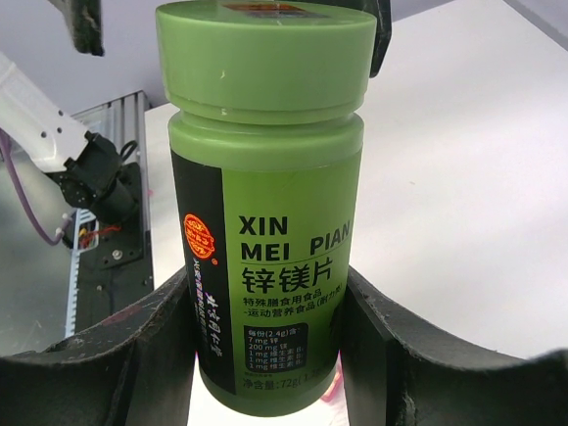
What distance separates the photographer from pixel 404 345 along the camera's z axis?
0.07 metres

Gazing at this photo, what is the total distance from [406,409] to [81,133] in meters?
0.52

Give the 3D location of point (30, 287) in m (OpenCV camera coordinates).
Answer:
(-0.380, 0.112, 0.565)

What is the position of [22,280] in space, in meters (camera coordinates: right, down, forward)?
(-0.401, 0.103, 0.576)

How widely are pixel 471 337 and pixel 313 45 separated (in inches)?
16.57

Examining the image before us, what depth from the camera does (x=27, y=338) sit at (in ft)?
1.69

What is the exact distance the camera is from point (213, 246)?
92mm

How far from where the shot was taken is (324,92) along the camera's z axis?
7.5cm

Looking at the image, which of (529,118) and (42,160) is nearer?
(42,160)

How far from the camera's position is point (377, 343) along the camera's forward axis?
87 millimetres

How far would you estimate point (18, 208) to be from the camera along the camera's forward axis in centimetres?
67.0

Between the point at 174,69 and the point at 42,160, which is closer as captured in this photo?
the point at 174,69

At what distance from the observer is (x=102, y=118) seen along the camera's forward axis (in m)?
0.77

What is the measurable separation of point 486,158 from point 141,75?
65.2 cm

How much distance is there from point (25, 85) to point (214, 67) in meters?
0.46

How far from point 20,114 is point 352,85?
0.47 meters

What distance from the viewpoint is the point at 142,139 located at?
709mm

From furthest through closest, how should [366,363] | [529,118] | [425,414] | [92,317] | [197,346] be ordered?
[529,118]
[92,317]
[197,346]
[366,363]
[425,414]

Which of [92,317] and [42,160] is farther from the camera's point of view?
[92,317]

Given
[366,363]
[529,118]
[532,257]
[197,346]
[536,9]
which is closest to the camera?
[366,363]

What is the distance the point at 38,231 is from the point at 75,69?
344mm

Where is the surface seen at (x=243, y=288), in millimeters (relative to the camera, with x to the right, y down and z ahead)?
(-10, 19, 96)

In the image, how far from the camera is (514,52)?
62.9 centimetres
